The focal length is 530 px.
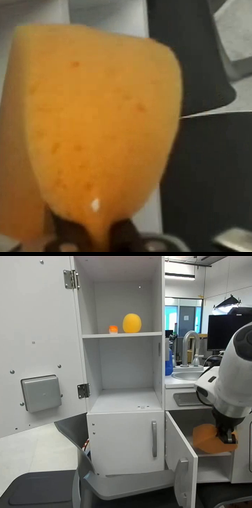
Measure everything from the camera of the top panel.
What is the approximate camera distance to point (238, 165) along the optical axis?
17.57 inches

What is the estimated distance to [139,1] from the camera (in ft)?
1.262

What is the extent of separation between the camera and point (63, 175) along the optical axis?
144 millimetres

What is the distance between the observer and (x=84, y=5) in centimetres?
36.5

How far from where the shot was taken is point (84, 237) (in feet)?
0.434

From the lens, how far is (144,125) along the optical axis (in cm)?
15.2

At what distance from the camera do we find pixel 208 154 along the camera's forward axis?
44.4 cm

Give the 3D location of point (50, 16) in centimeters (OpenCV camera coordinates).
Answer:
(-4.3, -6.2, 30.5)

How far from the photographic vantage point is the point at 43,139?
5.77 inches

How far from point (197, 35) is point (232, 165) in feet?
0.340

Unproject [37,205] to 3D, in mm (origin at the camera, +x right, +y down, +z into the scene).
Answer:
(-25, 23, 151)

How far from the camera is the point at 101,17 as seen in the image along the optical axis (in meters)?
0.387

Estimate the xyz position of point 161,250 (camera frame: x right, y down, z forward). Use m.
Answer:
(0.008, 0.030, 0.132)
